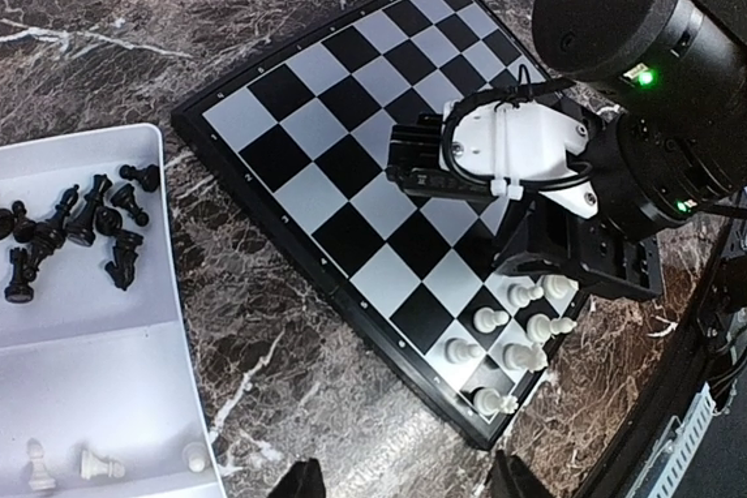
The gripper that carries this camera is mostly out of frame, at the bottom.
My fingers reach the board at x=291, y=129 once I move 0.07 meters to the left, 0.04 meters up and 0.20 meters forward.
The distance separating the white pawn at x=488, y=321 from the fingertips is 0.19 meters.
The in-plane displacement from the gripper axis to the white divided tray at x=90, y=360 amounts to 0.16 meters to the left and 0.05 meters down.
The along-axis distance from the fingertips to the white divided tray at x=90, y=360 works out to 0.09 meters.
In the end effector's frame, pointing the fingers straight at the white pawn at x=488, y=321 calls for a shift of 0.05 meters to the right and 0.07 meters down.
